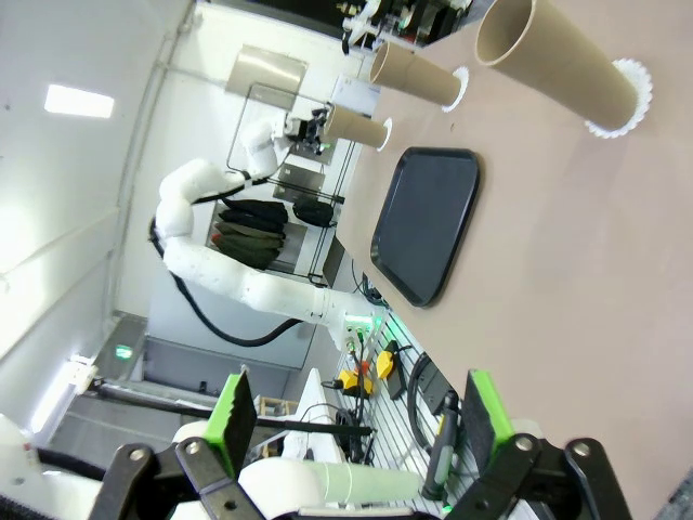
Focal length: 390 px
Between the spot at (606, 186) and the spot at (146, 51), the object deeper in the scene is the spot at (146, 51).
A straight line from the spot at (136, 254) to the spot at (245, 217) would be 1.4 m long.
The camera sees the spot at (592, 209) at a depth of 0.3 m.
From the viewpoint of this photo, the spot at (106, 31) is 2.1 m away.
In this image, the depth of the spot at (169, 131) is roughly 3.8 m.
The distance separating the spot at (106, 31) and the spot at (169, 131) is roughly 1.7 m.
The vector from the spot at (146, 51) to the spot at (606, 186) has a length of 4.0 m.
Relative to the camera, the spot at (136, 254) sits at a depth of 4.1 m.
